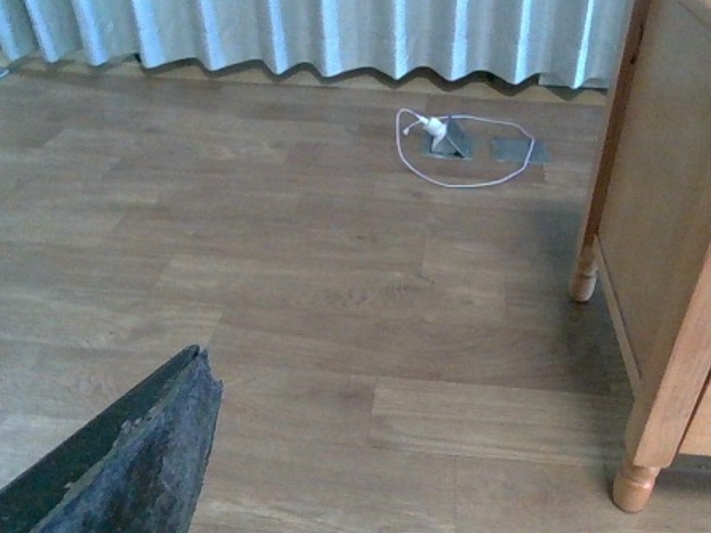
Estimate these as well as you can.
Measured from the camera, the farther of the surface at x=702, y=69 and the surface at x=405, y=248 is the surface at x=405, y=248.
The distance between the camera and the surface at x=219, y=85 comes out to 175.3 cm.
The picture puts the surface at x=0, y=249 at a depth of 111.7 cm.
